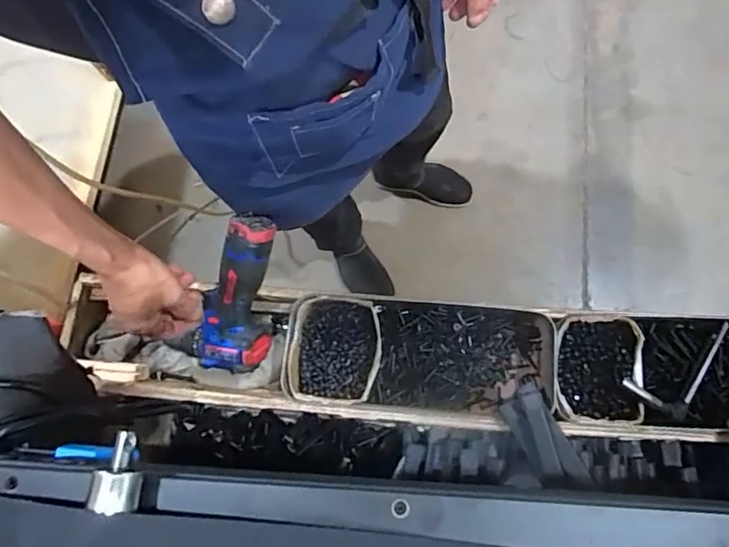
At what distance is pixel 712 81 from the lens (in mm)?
1409

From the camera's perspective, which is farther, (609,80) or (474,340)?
(609,80)

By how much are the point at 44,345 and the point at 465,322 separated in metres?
0.440

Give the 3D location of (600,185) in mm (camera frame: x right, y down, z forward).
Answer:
(598, -221, 1339)

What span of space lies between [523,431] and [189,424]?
428mm

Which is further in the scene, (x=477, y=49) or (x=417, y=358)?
(x=477, y=49)

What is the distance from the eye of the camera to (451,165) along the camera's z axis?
1.347 m

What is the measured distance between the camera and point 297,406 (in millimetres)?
649

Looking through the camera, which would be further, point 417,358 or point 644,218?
point 644,218

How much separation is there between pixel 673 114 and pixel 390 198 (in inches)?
31.50

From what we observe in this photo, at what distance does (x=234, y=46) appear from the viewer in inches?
10.07

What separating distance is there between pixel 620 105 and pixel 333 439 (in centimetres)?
113.8

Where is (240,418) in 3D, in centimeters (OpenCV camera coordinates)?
(-16.0, 18.8, 75.7)

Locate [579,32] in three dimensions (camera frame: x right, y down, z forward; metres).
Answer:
(0.579, -0.646, 1.405)

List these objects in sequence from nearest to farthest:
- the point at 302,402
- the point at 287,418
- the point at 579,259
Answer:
the point at 302,402
the point at 287,418
the point at 579,259

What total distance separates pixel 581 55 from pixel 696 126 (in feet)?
1.208

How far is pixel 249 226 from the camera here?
66.2cm

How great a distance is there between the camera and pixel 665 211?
1.321 m

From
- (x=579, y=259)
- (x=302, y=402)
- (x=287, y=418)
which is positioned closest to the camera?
(x=302, y=402)

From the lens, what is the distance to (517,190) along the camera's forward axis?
131.8 cm

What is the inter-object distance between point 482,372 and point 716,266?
90.3 centimetres

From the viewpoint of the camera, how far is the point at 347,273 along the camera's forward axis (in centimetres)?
126.6

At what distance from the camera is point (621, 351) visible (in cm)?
64.3
